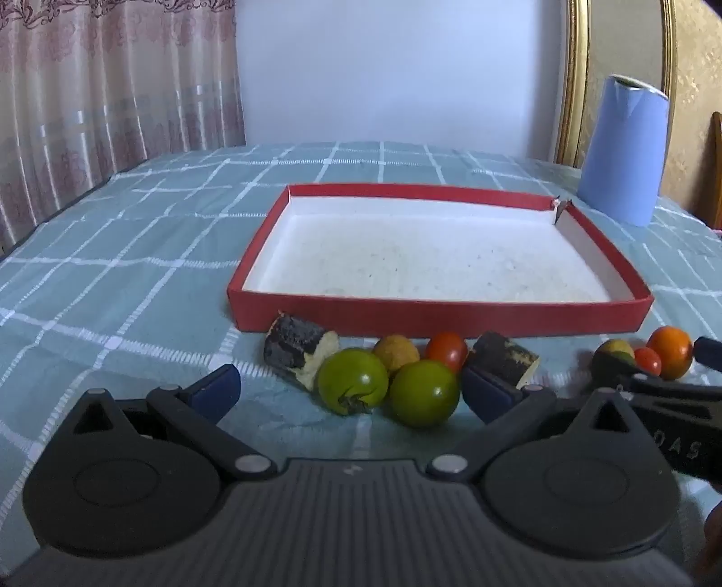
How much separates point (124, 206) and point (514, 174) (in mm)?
618

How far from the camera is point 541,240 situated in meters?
0.303

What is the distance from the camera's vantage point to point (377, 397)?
147 millimetres

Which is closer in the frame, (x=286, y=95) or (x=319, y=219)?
(x=319, y=219)

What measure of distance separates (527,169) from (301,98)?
2.898 feet

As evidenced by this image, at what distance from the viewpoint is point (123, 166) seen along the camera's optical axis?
2.721ft

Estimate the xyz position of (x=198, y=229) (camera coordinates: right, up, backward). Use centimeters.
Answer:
(-16.1, 5.9, -32.3)

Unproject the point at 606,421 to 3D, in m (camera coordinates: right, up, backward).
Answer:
(0.070, -0.037, -0.067)

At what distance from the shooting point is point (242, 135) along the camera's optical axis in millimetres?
1238

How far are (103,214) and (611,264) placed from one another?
620mm

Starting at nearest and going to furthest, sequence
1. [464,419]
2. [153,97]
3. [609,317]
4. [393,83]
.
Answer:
[464,419]
[609,317]
[153,97]
[393,83]

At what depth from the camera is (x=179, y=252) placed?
0.284 metres

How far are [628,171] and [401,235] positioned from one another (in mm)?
380

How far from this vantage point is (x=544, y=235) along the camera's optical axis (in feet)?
1.019

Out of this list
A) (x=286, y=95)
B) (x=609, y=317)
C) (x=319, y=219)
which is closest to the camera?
(x=609, y=317)

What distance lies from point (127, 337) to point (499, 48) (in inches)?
45.08

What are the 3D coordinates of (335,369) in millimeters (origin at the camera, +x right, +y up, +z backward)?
(-8, -37, -149)

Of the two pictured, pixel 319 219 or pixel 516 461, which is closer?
pixel 516 461

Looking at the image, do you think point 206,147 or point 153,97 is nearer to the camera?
point 153,97

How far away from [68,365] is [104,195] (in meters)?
0.431

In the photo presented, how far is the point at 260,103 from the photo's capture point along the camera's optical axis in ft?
3.754

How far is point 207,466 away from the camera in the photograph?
57mm

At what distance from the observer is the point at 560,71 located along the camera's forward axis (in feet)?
2.353
